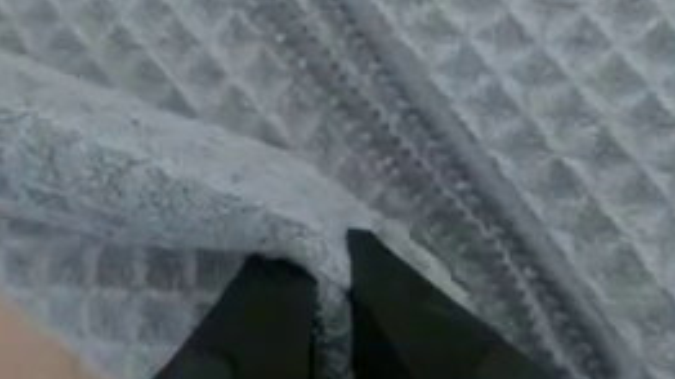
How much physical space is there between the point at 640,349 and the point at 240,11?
72 mm

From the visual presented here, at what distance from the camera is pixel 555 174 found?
0.117 meters

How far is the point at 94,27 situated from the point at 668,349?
3.68 inches

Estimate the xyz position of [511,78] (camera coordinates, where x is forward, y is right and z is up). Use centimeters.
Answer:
(11.8, 2.4, 1.5)

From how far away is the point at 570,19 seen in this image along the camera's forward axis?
0.119m

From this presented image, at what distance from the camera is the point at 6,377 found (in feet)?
0.439

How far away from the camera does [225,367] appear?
0.230ft

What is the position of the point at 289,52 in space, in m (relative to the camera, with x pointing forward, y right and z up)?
(0.122, -0.007, 0.020)

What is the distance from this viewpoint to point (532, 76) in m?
0.118

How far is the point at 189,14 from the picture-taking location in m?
0.125

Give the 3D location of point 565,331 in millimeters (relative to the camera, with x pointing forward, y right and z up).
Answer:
(118, 30, -19)

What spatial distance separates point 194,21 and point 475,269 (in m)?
0.055

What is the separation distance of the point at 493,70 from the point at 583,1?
0.63 inches

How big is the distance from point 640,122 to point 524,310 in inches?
1.17

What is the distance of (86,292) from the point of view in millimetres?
119

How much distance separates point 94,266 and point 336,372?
0.042m

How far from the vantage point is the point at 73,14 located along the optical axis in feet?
0.415

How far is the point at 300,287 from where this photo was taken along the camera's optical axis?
0.088 meters
